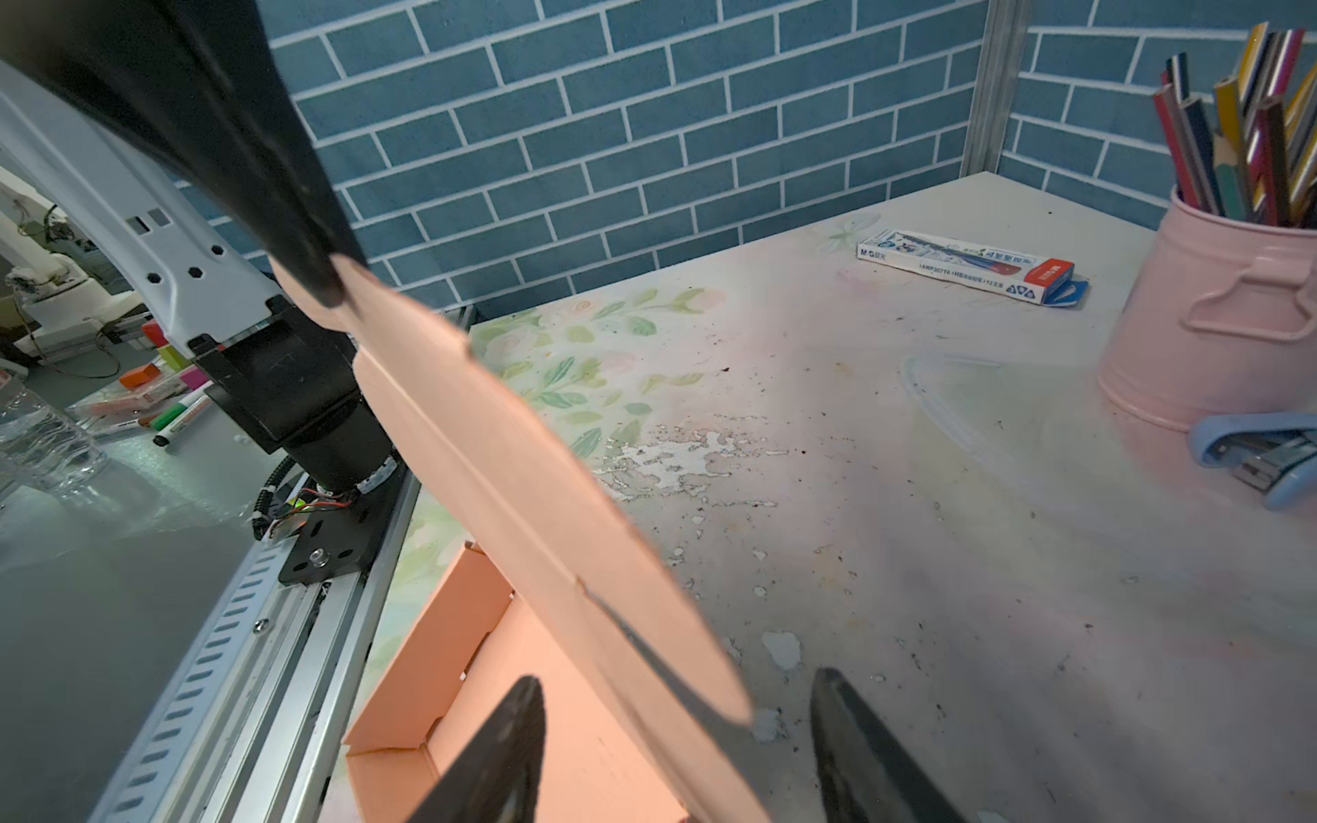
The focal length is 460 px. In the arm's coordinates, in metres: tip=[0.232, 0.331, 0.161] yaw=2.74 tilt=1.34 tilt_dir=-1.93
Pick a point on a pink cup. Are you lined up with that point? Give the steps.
Pink cup: pixel (1211, 306)
Going straight down, the gripper lands at: (665, 696)
Offset right in the image ≈ 0.282 m
Offset up in the image ≈ 0.186 m
Image right, in the arm's axes = (cos(yaw), sin(yaw)) = (cos(2.74), sin(2.74)) = (-0.920, 0.391)
Image up, in the arm's axes = (-sin(yaw), cos(yaw)) = (-0.391, -0.920)
Move = offset right × image right + offset up × image up = 0.282 × (-0.920, 0.391) + 0.186 × (-0.391, -0.920) = (-0.332, -0.061) m
Goal = tip + move = (0.232, 0.331) + (-0.332, -0.061) = (-0.100, 0.270) m
Distance to move = √((-0.332)² + (-0.061)²) = 0.338 m
Lined up (within 0.02 m)? 0.338 ≥ 0.02, so no
